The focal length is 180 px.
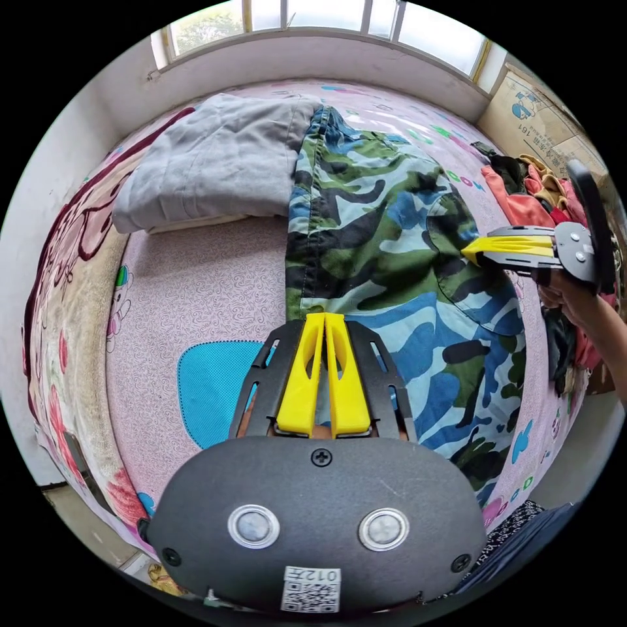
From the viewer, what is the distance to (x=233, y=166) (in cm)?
16.8

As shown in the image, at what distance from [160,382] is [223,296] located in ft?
0.463

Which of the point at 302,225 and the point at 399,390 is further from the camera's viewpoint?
the point at 302,225

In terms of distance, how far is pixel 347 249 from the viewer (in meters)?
0.188

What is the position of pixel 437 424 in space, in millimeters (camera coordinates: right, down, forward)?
(129, 110, 147)

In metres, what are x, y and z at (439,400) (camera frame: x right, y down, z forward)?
(0.130, 0.085, 0.154)

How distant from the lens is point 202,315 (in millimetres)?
196

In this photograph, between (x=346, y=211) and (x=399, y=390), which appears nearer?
(x=399, y=390)

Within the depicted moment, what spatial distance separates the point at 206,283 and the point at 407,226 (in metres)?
0.266

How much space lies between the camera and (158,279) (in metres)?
0.203

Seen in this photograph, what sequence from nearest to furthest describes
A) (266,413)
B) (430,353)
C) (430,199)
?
(266,413), (430,353), (430,199)

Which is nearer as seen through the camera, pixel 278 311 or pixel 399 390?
pixel 399 390

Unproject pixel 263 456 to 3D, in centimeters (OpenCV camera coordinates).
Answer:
(-1.6, 4.3, 4.6)

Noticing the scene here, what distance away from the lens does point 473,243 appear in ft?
0.598

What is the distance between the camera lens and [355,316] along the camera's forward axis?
0.178 metres

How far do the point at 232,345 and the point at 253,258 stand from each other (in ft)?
0.357

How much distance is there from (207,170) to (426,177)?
1.064 ft

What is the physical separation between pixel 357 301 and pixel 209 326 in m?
0.167

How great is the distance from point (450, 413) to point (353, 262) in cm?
19.5

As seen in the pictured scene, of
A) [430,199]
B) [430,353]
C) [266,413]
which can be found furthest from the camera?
[430,199]

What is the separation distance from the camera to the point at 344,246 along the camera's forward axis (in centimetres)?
18.8

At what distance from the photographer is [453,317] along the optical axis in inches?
6.88

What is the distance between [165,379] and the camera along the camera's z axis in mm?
175
